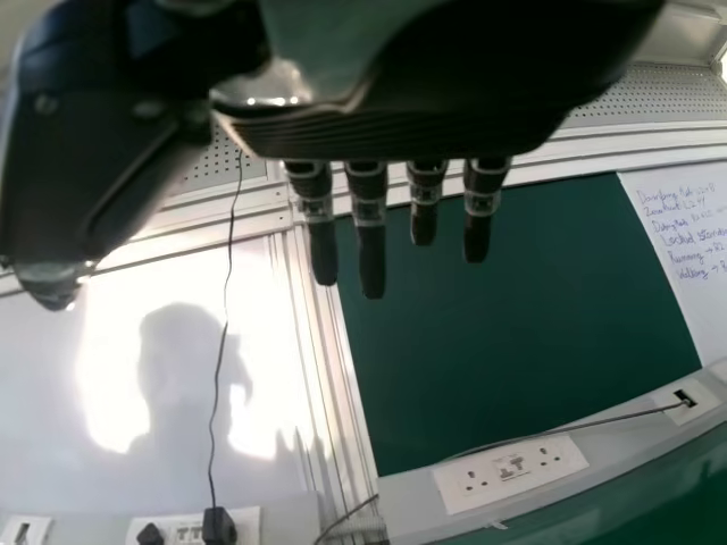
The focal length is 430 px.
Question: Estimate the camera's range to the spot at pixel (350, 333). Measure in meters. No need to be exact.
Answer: 0.71 meters

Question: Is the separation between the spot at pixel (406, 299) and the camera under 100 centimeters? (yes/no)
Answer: yes

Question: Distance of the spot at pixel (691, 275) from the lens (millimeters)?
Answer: 758 millimeters

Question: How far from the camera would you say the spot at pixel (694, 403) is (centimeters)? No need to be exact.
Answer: 58 centimeters

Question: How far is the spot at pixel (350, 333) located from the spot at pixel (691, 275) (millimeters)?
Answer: 699 millimeters

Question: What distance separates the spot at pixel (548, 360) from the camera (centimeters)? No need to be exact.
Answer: 69 centimeters

